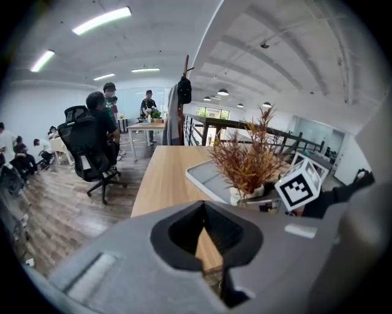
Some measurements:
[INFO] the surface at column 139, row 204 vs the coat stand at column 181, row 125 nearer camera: The surface at column 139, row 204
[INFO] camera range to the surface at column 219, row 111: 5.93 m
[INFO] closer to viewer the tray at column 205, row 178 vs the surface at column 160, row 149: The tray at column 205, row 178
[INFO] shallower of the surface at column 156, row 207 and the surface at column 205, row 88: The surface at column 156, row 207
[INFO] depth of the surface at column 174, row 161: 0.57 m
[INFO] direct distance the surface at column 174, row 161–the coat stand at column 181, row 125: 0.64 m
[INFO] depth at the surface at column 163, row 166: 0.50 m
